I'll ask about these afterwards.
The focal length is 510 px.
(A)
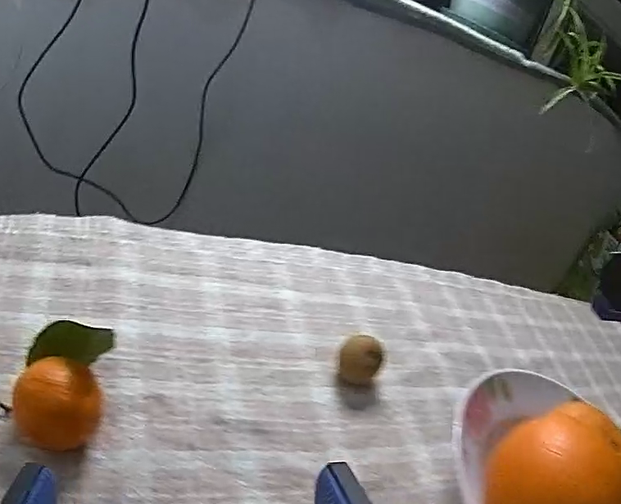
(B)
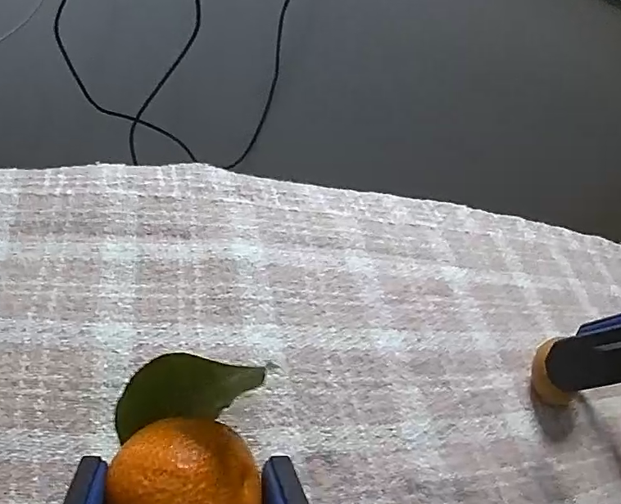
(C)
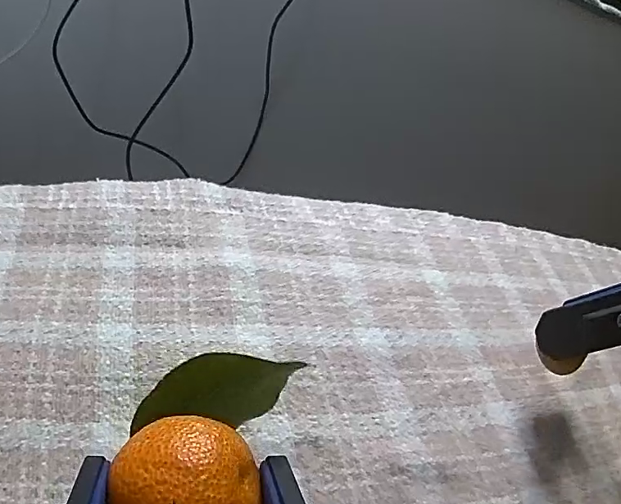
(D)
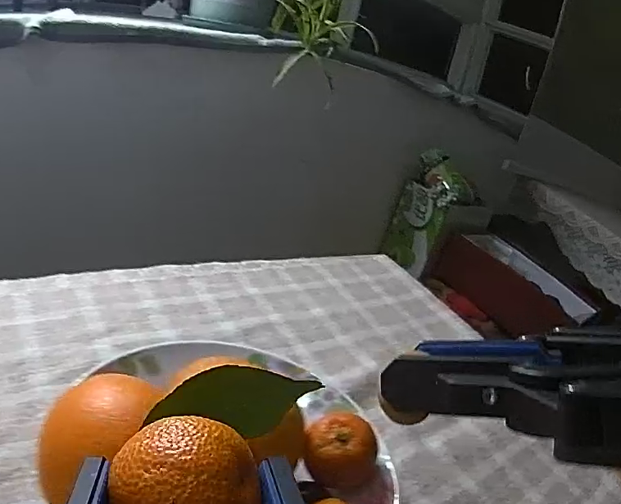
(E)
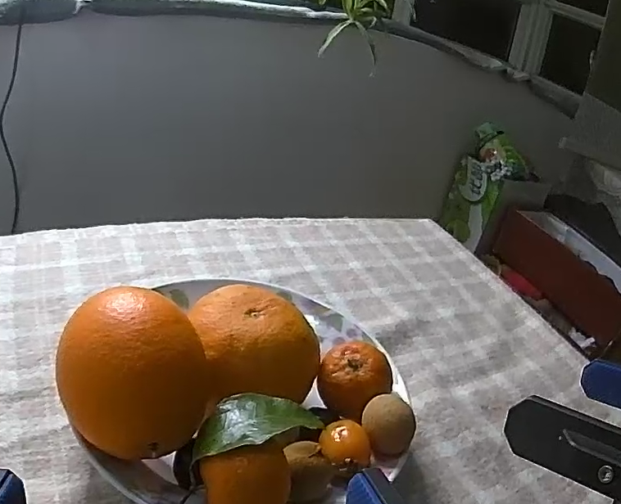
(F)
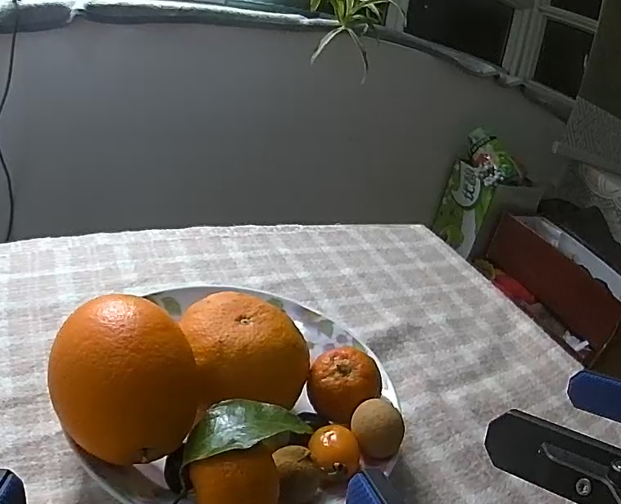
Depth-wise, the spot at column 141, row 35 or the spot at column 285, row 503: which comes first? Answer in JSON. {"answer": "spot at column 285, row 503"}
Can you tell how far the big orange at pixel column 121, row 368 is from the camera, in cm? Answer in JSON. {"answer_cm": 17.2}
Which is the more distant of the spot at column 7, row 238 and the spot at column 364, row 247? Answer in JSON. {"answer": "spot at column 7, row 238"}
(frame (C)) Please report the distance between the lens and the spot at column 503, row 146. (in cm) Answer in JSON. {"answer_cm": 64.0}
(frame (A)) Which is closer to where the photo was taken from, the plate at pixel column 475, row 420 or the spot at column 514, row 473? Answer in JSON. {"answer": "spot at column 514, row 473"}
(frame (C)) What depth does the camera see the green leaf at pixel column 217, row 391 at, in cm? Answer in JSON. {"answer_cm": 12.0}
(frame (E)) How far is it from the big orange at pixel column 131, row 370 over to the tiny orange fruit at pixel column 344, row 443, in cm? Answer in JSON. {"answer_cm": 10.2}
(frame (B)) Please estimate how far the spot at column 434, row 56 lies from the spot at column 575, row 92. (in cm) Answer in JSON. {"answer_cm": 23.4}
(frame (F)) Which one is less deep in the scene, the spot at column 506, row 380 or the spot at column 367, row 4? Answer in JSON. {"answer": "spot at column 506, row 380"}
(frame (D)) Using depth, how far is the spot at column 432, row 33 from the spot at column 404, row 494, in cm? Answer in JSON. {"answer_cm": 203.2}
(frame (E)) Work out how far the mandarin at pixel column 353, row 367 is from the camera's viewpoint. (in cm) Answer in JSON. {"answer_cm": 24.5}
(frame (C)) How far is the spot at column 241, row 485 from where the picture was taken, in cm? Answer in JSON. {"answer_cm": 9.9}
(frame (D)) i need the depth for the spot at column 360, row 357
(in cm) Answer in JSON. {"answer_cm": 39.5}
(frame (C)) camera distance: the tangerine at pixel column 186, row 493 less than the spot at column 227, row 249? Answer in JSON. {"answer": true}
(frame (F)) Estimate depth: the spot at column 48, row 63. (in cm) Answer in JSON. {"answer_cm": 54.3}
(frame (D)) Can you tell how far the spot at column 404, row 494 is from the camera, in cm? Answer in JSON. {"answer_cm": 27.6}
